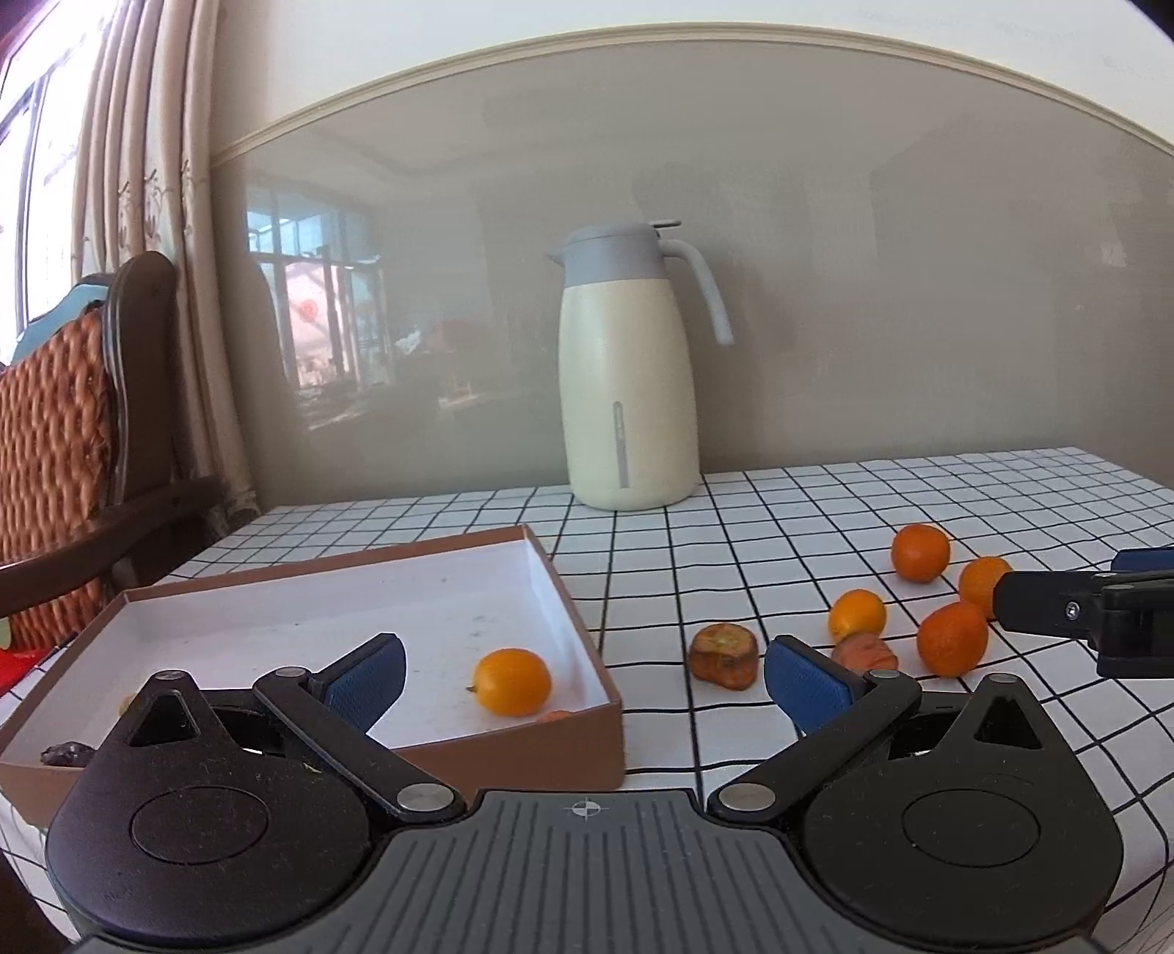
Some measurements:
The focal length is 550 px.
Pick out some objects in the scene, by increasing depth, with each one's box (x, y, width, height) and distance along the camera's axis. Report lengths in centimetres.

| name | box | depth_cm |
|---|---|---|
| orange fruit | [916, 601, 72, 76] | 21.5 |
| brown round pastry | [831, 633, 69, 42] | 22.3 |
| orange fruit | [470, 648, 82, 69] | 23.6 |
| brown round pastry | [688, 623, 71, 68] | 24.8 |
| orange fruit | [958, 556, 54, 64] | 25.9 |
| orange fruit | [828, 589, 59, 54] | 26.0 |
| orange fruit | [891, 524, 59, 59] | 30.5 |
| cream thermal jug | [550, 222, 183, 288] | 48.6 |

